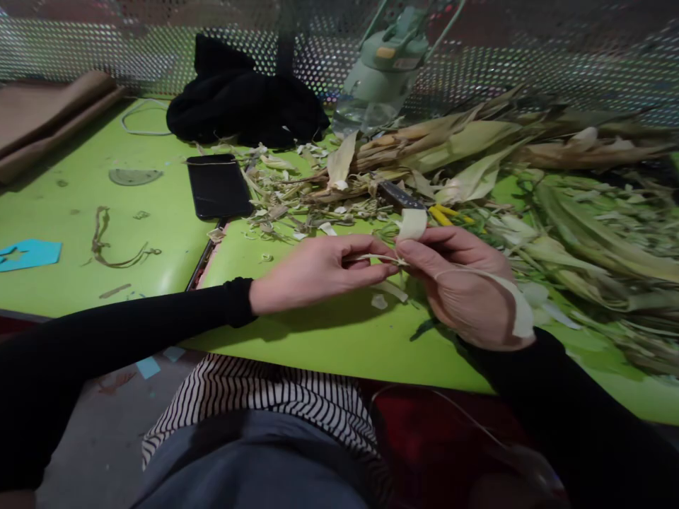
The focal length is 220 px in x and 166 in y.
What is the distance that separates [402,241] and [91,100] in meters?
0.595

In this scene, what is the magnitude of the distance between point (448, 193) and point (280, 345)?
0.347 m

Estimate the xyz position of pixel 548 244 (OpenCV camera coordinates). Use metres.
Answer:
(0.247, -0.018, 0.376)

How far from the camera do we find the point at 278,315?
0.223m

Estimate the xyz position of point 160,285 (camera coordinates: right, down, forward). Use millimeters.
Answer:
(-201, 48, 209)

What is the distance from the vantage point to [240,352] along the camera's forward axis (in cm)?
20.7

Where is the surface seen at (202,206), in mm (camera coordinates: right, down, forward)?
(-522, -247, 754)

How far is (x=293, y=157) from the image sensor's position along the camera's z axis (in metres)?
0.386

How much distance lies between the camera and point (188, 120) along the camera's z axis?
0.315 m

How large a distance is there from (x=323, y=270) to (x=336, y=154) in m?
0.272

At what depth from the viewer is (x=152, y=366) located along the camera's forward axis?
73.0 centimetres

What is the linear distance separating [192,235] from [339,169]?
23.1 centimetres

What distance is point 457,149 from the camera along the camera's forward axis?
38.9cm

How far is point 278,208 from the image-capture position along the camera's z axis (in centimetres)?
30.0

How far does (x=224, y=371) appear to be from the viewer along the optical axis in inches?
15.79

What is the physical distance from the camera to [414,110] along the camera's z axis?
561mm

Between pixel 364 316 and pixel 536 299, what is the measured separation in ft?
0.655

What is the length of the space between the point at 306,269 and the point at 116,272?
23.3cm
